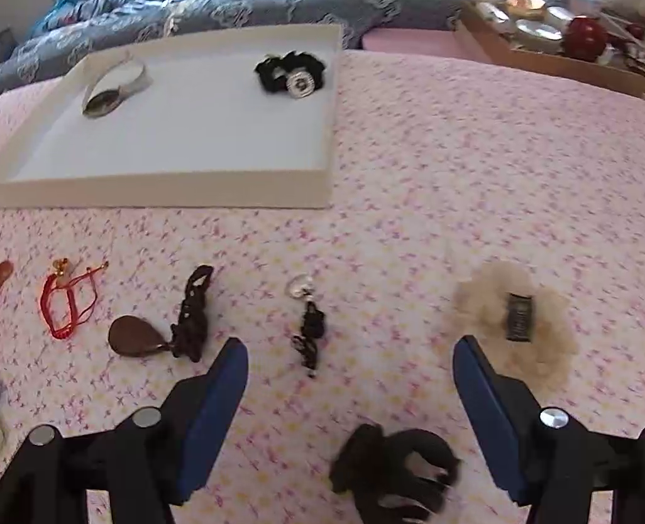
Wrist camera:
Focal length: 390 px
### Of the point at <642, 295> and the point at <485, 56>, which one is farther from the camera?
point at <485, 56>

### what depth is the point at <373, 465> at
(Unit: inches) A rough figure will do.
5

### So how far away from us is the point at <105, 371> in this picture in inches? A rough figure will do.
7

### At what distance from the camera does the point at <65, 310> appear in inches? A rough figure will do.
8

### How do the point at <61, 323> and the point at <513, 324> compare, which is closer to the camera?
point at <513, 324>

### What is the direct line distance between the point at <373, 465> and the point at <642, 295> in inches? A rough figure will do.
8

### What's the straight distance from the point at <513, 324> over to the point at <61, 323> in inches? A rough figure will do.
10

